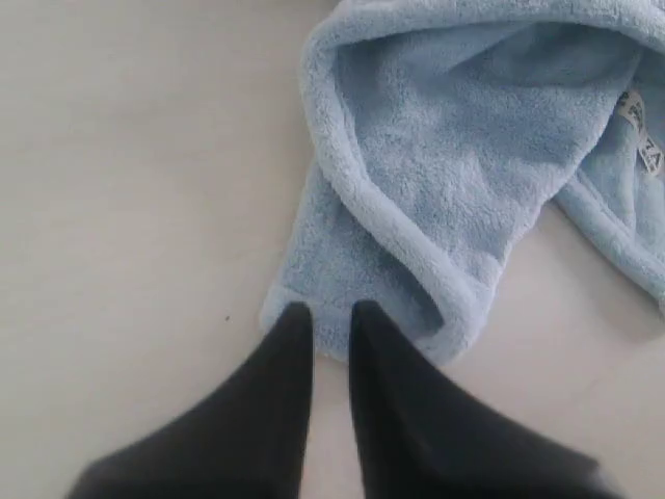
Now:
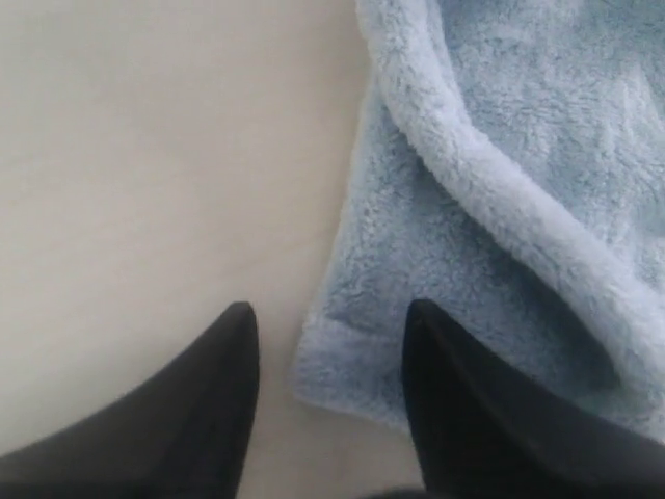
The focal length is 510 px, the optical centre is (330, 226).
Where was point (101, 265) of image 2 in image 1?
[152, 249]
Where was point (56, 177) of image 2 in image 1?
[129, 200]
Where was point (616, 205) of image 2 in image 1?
[452, 229]
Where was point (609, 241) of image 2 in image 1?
[450, 251]
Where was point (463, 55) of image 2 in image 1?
[368, 143]
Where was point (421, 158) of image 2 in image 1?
[340, 197]
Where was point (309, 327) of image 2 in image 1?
[271, 291]
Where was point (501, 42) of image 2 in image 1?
[390, 136]
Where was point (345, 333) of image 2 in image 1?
[293, 295]
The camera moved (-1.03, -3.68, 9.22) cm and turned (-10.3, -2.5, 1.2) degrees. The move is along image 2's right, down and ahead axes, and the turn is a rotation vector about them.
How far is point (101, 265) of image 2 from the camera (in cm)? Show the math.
In image 1: (152, 249)
Lens distortion: small
Without the rotation = (152, 249) rotated by (10.3, 2.5, -1.2) degrees = (175, 161)
Parallax in y = 161 - 265 = -104 px
Pixels from centre = 161 - 226 = -65 px
Depth = (focal length * move down - pixels from centre * move ahead) / parallax = (510 * (-3.68) - (-65) * 9.22) / (-104) = (-1876.8 - (-599.3)) / (-104) = -1277.5 / (-104) = 12.3 cm
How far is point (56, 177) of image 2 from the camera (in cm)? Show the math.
In image 1: (129, 200)
Lens distortion: small
Without the rotation = (129, 200) rotated by (10.3, 2.5, -1.2) degrees = (148, 111)
Parallax in x = 148 - 56 = 92 px
Pixels from centre = 148 - 330 = -182 px
Depth = (focal length * move right - pixels from centre * move ahead) / parallax = (510 * (-1.03) - (-182) * 9.22) / 92 = (-525.3 - (-1678.04)) / 92 = 1152.74 / 92 = 12.5 cm
